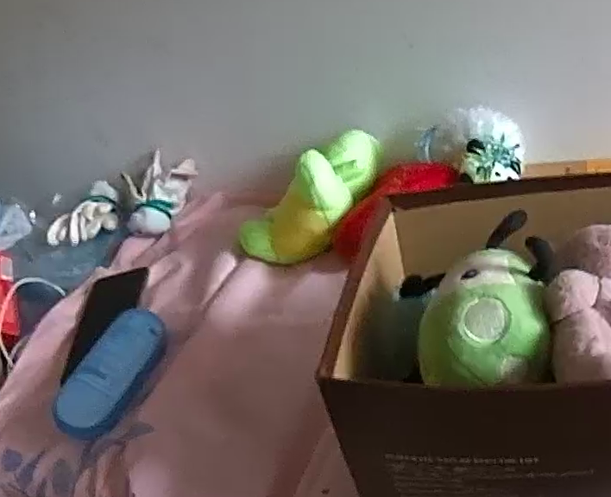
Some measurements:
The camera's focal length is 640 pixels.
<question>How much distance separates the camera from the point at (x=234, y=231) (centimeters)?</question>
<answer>73.1 centimetres</answer>
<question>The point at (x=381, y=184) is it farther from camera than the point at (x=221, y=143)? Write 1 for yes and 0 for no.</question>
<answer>0</answer>
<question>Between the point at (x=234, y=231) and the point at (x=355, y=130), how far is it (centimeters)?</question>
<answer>17.3 centimetres</answer>
